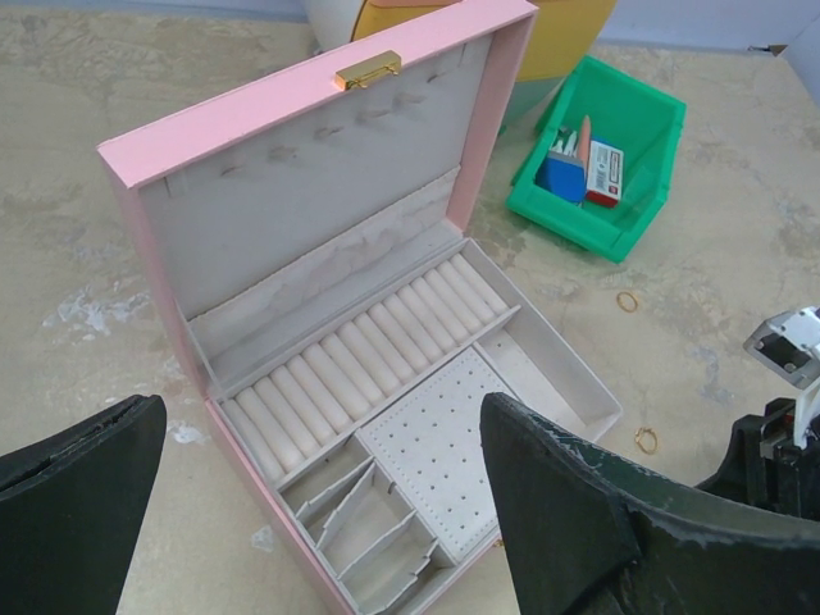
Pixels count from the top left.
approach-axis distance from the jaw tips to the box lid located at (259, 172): 137 mm
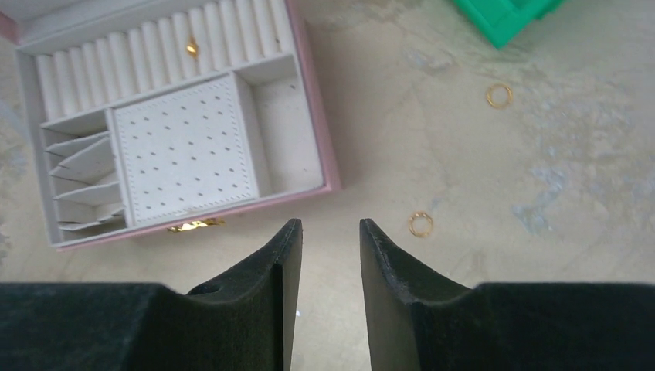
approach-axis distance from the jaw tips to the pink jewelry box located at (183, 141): 108 mm
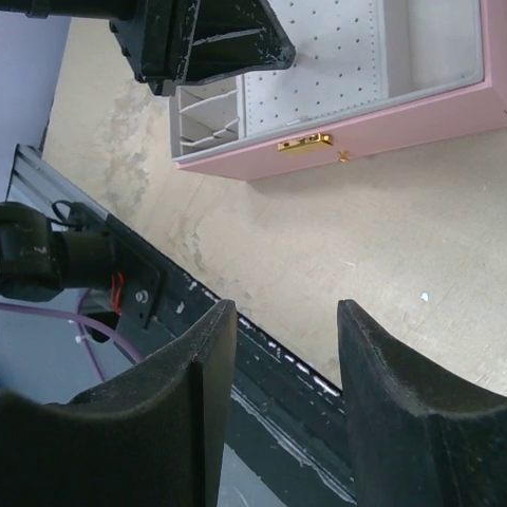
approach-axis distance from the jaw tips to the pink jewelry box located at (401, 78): 159 mm
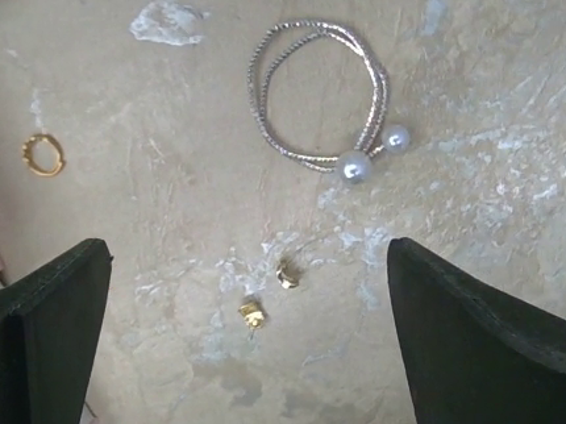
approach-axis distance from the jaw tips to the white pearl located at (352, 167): 74 mm
